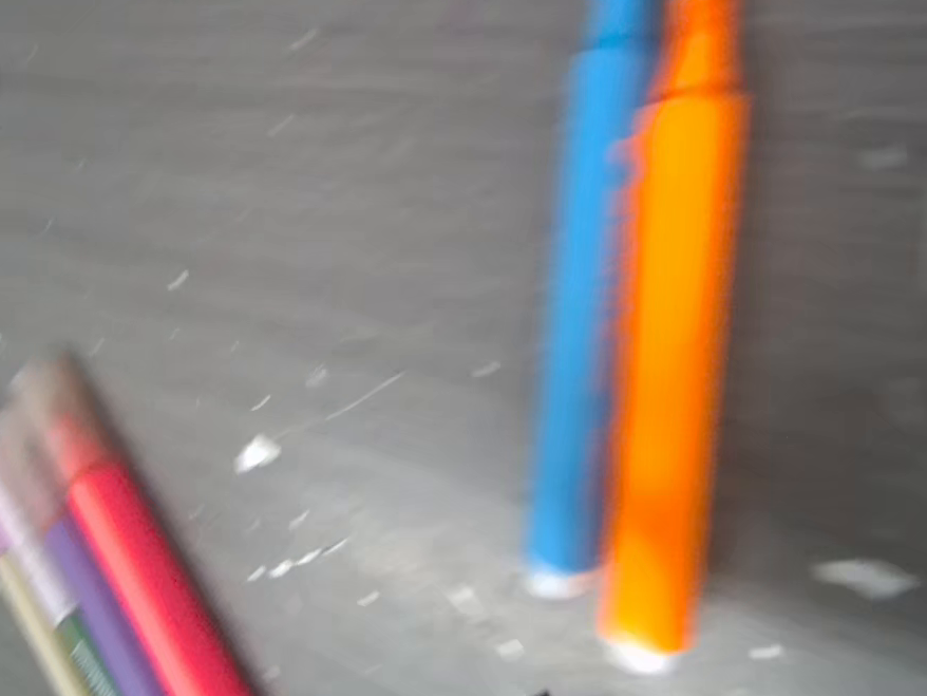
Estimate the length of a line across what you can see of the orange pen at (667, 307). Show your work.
Real size ≈ 1.8 cm
Opposite edges: (624, 303), (727, 313)
Apparent size = √((727 - 624)² + (313 - 303)²) = 103 px
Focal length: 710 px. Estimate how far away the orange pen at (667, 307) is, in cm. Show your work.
Depth = focal length × real size / apparent size = 710 × 1.8 / 103 = 12.4 cm
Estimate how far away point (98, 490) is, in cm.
19.4
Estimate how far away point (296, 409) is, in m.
0.179
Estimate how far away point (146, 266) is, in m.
0.198
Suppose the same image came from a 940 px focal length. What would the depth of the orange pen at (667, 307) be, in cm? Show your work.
Depth = focal length × real size / apparent size = 940 × 1.8 / 103 = 16.4 cm
